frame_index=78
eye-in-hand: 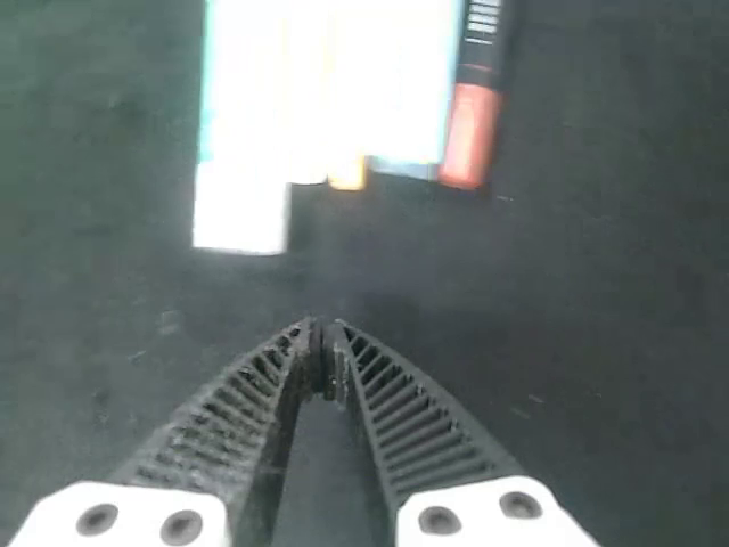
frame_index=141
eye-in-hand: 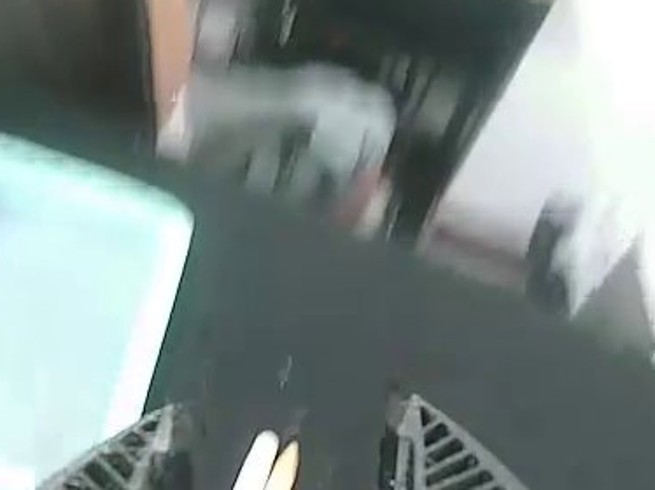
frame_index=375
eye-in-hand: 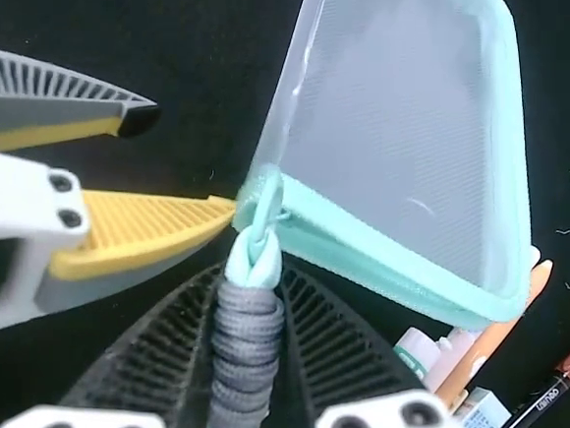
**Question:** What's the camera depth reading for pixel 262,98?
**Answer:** About 9.5 inches.

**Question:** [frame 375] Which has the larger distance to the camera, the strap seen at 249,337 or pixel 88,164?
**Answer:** Pixel 88,164.

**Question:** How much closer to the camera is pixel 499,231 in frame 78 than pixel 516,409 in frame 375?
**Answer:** 2.9 inches.

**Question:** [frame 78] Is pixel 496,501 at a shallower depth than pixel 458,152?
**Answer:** Yes.

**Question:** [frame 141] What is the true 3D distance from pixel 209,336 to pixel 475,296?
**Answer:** About 6.1 inches.

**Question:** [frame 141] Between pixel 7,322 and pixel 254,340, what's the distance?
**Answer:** About 4.4 inches.

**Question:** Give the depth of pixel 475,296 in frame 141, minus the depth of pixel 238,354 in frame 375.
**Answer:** 12.9 inches.

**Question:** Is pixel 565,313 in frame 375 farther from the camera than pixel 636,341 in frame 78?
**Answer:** Yes.

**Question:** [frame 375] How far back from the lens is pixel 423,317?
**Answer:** About 9.1 inches.

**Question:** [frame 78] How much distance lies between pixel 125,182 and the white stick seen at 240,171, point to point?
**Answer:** About 1.4 inches.

